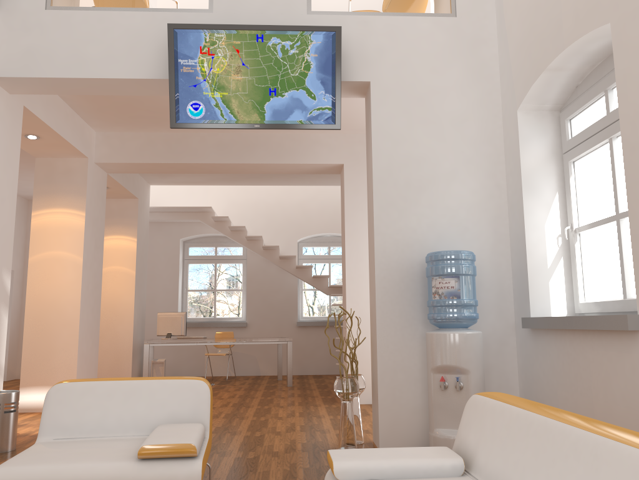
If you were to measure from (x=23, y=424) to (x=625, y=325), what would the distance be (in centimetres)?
547

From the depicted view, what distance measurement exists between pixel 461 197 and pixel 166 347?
298 inches

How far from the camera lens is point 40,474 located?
244cm

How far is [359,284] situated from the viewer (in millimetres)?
6891

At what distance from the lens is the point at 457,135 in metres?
4.66

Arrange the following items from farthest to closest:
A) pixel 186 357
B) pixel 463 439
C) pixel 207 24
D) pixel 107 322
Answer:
pixel 186 357, pixel 107 322, pixel 207 24, pixel 463 439

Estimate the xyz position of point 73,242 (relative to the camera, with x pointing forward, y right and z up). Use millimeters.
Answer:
(6598, -2928, -33)

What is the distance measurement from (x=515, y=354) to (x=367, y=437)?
1423mm

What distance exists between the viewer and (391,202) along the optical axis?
4545mm

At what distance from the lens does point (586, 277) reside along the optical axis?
4.22m

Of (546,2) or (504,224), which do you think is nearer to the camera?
(546,2)

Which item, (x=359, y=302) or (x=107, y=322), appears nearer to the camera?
(x=359, y=302)

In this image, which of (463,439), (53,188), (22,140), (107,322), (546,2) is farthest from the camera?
(107,322)

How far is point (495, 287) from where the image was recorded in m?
4.48

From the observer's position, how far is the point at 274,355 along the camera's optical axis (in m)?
10.6

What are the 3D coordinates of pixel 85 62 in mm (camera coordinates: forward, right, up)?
(4594, -1940, 1469)

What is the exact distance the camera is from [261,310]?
1069 cm

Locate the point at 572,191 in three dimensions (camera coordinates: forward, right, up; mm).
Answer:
(4193, 1917, 366)

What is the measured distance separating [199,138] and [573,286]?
4797 mm

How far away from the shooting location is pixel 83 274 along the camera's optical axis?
21.6 ft

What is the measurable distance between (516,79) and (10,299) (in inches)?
376

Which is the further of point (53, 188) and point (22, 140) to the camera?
point (53, 188)

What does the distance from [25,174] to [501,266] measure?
7.76 metres
